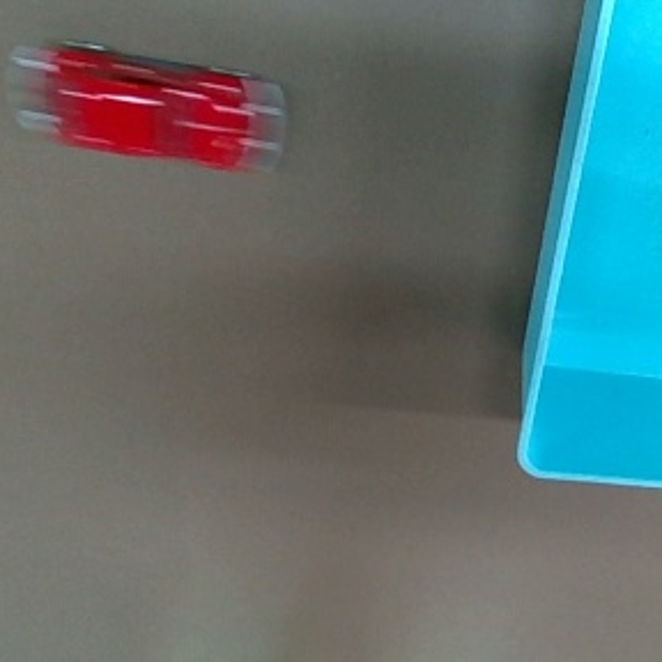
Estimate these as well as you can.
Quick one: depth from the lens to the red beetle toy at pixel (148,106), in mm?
416 mm
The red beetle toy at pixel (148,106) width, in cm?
4.7 cm
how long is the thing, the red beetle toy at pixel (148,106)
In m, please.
0.133 m
